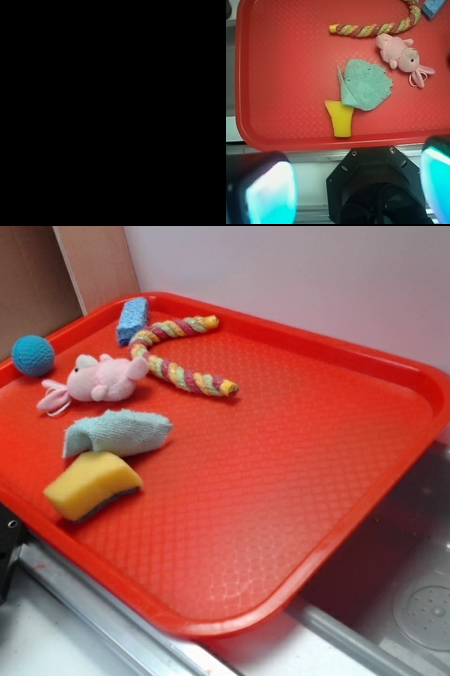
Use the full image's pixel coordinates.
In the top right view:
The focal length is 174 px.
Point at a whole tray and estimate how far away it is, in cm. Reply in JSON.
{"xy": [280, 76], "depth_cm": 28.6}
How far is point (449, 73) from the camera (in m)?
0.29
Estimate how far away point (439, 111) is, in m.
0.29
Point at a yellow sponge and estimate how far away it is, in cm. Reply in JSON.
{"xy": [341, 120], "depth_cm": 25.9}
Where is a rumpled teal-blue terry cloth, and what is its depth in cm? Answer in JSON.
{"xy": [364, 84], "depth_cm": 27.4}
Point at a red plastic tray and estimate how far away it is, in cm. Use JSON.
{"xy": [280, 51], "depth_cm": 28.9}
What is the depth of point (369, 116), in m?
0.28
